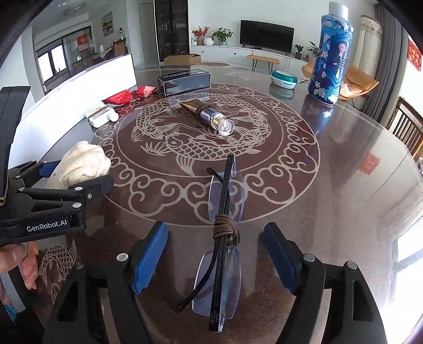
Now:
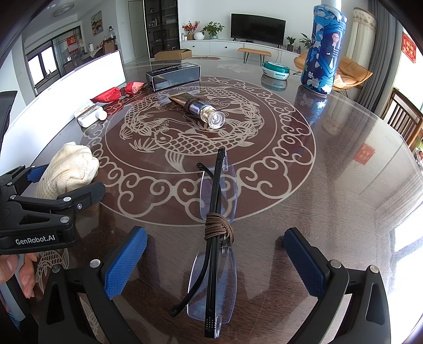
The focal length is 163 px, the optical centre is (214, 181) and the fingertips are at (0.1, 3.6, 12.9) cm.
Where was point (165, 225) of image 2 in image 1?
[174, 224]
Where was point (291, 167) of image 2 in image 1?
[296, 175]
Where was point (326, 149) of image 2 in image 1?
[330, 158]
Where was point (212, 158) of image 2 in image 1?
[221, 164]
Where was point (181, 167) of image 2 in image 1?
[191, 171]
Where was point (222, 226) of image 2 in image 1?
[229, 227]
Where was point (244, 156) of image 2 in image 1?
[251, 163]
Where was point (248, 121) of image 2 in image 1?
[256, 129]
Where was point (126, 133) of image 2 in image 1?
[138, 135]
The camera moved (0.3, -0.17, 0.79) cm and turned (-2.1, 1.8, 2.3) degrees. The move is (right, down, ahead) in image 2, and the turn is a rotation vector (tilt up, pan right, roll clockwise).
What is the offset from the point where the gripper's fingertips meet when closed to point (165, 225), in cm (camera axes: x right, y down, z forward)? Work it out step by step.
Same point in image 1: (174, 224)
Lens distortion: small
Without the rotation = (174, 224) rotated by (2.1, -1.8, -2.3) degrees = (171, 220)
Disparity in x = 171 - 165 = 6 px, too small to triangulate
Depth by eye ≈ 11.9 cm
Right of the camera ≈ -3.8 cm
Down from the camera ≈ 3.3 cm
From the fingertips = (right, down, depth) - fingertips = (-3.8, 3.3, 11.9) - (0.1, 3.6, 12.9) = (-3.9, -0.3, -1.0) cm
Would closing now pinch that exact spot? maybe
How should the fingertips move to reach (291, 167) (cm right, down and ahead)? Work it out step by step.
Same point in image 1: (296, 175)
Lens distortion: small
Without the rotation = (296, 175) rotated by (2.1, -1.8, -2.3) degrees = (289, 166)
Disparity in x = 289 - 291 = -2 px, too small to triangulate
Depth by eye ≈ 15.4 cm
Right of the camera ≈ 8.0 cm
Down from the camera ≈ -1.5 cm
From the fingertips = (right, down, depth) - fingertips = (8.0, -1.5, 15.4) - (0.1, 3.6, 12.9) = (7.9, -5.1, 2.5) cm
Would closing now pinch that exact spot? no
